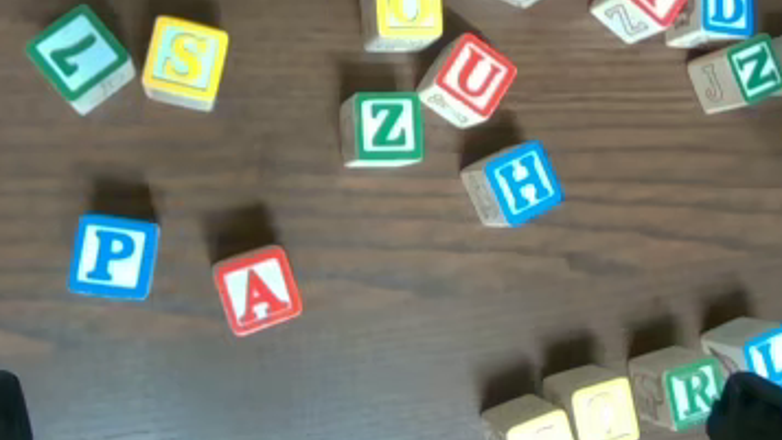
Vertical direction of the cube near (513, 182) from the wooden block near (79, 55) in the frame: down
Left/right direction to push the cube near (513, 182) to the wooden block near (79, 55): left.
